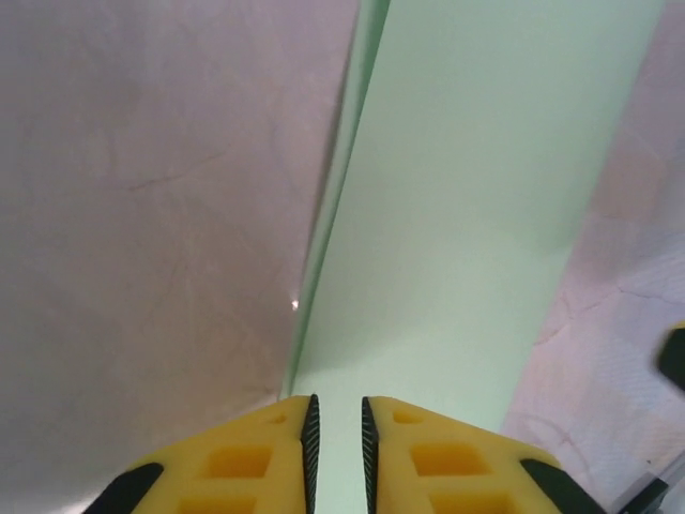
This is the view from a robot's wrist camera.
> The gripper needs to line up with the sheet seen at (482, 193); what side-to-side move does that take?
Something like 1.5 inches to the right.
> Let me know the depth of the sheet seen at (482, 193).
4.4 inches from the camera.
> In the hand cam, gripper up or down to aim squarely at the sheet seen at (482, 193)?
Up from the camera's view.
